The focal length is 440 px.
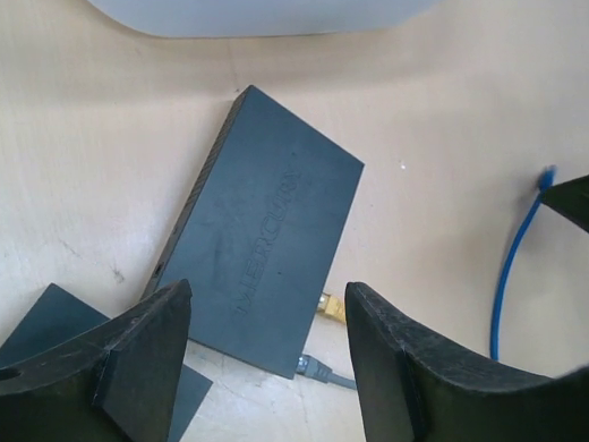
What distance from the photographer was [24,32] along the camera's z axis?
241 mm

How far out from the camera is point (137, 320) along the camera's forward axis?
10.4cm

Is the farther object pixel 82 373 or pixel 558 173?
pixel 558 173

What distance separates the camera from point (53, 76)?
0.802 feet

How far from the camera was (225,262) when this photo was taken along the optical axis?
0.834ft

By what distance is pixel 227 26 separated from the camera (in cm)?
28.3

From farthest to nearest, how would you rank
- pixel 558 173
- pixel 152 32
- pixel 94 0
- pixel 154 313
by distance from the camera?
1. pixel 558 173
2. pixel 152 32
3. pixel 94 0
4. pixel 154 313

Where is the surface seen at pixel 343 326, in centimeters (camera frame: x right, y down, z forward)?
(3.6, 7.7, 32.0)

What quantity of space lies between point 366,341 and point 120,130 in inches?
8.19

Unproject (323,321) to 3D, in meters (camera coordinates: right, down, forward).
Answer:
(0.020, 0.071, 0.312)

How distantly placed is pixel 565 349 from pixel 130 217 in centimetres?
44.6

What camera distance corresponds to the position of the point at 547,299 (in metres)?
0.452

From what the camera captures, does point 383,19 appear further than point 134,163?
Yes

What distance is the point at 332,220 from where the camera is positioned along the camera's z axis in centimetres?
29.8

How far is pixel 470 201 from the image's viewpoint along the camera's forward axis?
1.364 ft

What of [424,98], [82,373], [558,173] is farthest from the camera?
[558,173]

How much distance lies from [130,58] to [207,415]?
22.1cm

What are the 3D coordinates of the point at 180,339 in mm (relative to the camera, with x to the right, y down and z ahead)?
(-35, 36, 133)

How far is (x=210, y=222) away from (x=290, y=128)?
0.086 metres

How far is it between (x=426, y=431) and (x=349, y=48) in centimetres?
34.8

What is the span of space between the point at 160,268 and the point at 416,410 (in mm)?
202

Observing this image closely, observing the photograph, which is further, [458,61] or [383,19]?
[458,61]

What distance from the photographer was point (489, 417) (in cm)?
4.7
